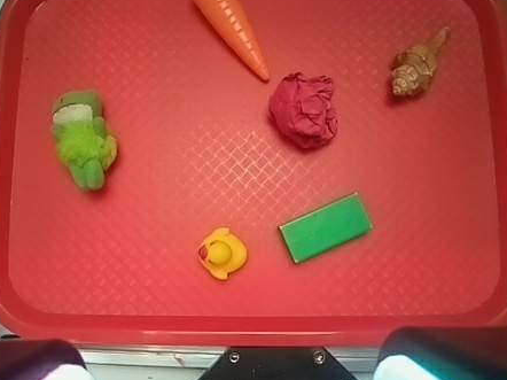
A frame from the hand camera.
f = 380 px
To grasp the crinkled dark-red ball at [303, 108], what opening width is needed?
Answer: approx. 4.9 centimetres
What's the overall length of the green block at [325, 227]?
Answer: approx. 6.4 centimetres
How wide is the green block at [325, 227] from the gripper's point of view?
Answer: approx. 3.1 centimetres
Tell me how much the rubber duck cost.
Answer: I can't tell what the rubber duck cost from a photo.
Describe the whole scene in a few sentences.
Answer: A red tray with a textured surface holds several small, spread-out items. There is a green plush toy on the left, an orange carrot at the top, a crumpled dark-pink ball near the middle and a brown shell at the upper right. A yellow rubber duck and a green rectangular block lie nearer the bottom, where part of the gripper is visible.
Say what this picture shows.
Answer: It shows a red tray seen from above with a handful of small toys and other objects scattered on it.
